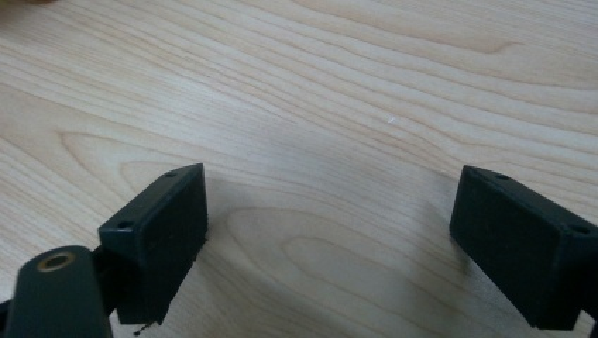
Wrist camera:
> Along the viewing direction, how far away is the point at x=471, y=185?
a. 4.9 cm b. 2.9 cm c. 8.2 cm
c
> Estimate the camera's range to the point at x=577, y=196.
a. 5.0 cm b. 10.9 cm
b
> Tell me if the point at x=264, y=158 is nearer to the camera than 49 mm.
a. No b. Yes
a
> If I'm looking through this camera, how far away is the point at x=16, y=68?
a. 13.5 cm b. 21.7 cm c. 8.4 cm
a
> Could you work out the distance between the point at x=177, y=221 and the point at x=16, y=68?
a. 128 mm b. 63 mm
a
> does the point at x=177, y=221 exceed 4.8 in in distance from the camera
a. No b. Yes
a
